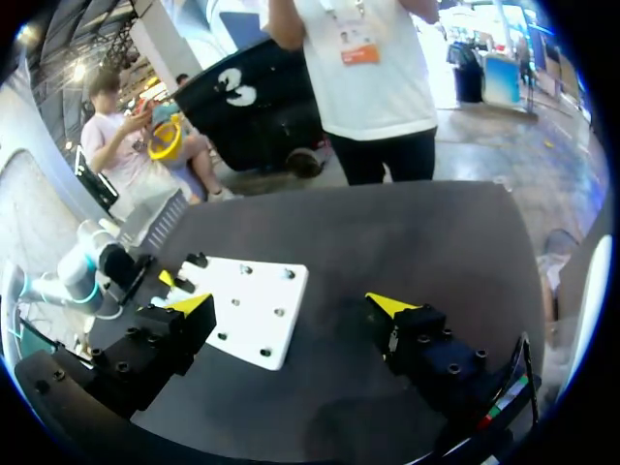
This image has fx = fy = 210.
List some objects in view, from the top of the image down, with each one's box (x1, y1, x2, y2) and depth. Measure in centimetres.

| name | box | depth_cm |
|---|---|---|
| gray metal basket | [118, 190, 189, 256] | 46.8 |
| white plate with screws | [167, 257, 308, 371] | 28.6 |

